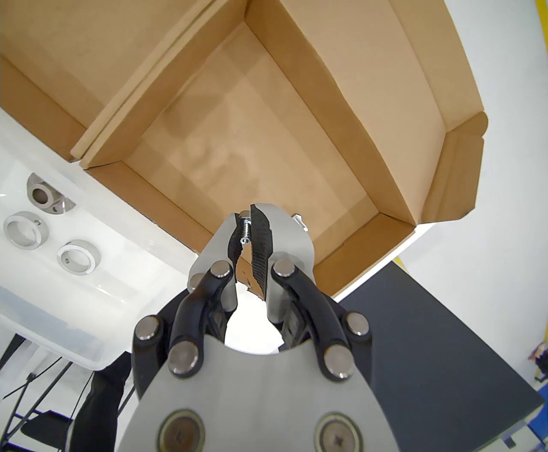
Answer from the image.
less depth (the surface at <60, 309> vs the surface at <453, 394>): surface at <60, 309>
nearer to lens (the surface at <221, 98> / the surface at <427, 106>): surface at <221, 98>
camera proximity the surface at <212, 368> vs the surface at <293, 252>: surface at <212, 368>
